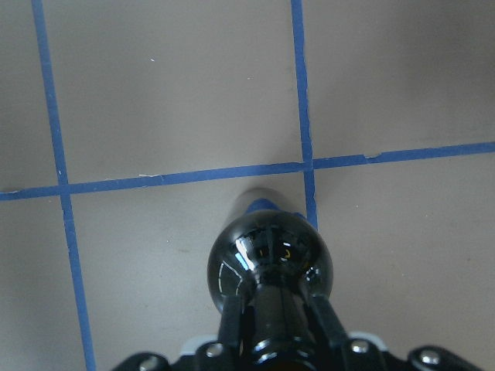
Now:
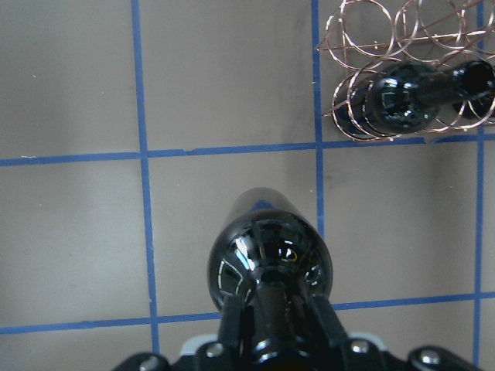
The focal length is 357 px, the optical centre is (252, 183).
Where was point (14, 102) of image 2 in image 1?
[127, 99]
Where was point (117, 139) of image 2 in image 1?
[271, 144]
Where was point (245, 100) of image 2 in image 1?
[455, 79]
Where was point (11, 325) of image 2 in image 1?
out of view
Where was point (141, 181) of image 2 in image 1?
[305, 202]
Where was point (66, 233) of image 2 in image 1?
[202, 278]
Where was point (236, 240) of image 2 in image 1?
moved
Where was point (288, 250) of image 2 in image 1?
moved
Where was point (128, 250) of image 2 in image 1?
hidden
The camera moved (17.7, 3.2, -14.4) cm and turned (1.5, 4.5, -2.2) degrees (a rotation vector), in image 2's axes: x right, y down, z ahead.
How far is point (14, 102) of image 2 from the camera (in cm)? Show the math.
Same point in image 1: (127, 99)
Lens distortion: small
Without the rotation = (127, 99) rotated by (-1.5, -4.5, 2.2) degrees = (99, 101)
Shift in x = 99 - 14 = 85 px
Pixels from centre = 99 - 252 = -153 px
Depth = (focal length * move right - pixels from centre * move ahead) / shift = (357 * 17.7 - (-153) * (-14.4)) / 85 = (6318.9 - 2203.2) / 85 = 4115.7 / 85 = 48.4 cm
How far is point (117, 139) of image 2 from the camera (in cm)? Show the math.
Same point in image 1: (271, 144)
Lens distortion: small
Without the rotation = (271, 144) rotated by (-1.5, -4.5, 2.2) degrees = (244, 154)
Shift in x = 244 - 117 = 127 px
Pixels from centre = 244 - 252 = -8 px
Depth = (focal length * move right - pixels from centre * move ahead) / shift = (357 * 17.7 - (-8) * (-14.4)) / 127 = (6318.9 - 115.2) / 127 = 6203.7 / 127 = 48.8 cm
